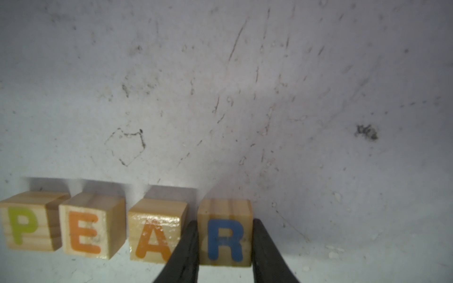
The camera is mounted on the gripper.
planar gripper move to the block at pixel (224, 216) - left: 0 millimeters; up: 17 millimeters
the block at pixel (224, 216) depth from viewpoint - 83 millimeters
